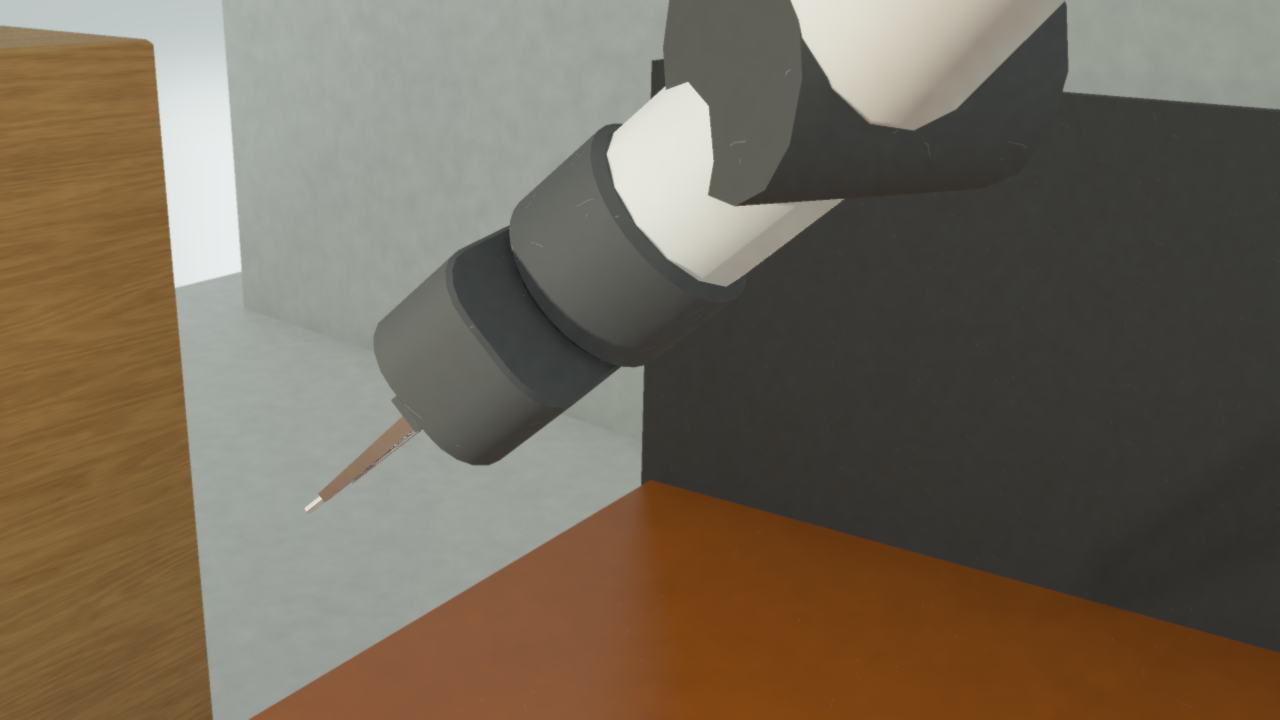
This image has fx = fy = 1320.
the spot at pixel 985,24 observed depth = 268 millimetres
more remote of the spot at pixel 810,206 and the spot at pixel 806,94 = The spot at pixel 810,206
the spot at pixel 728,131 range from camera = 348 millimetres
camera proximity the spot at pixel 142,425 vs the spot at pixel 467,258 = The spot at pixel 467,258
distance the spot at pixel 142,425 to the spot at pixel 806,94 = 1011 millimetres
the spot at pixel 910,67 range from camera = 292 millimetres
d(the spot at pixel 467,258, the spot at pixel 728,131) = 87 millimetres
distance the spot at pixel 810,206 to the spot at pixel 985,24 = 104 millimetres
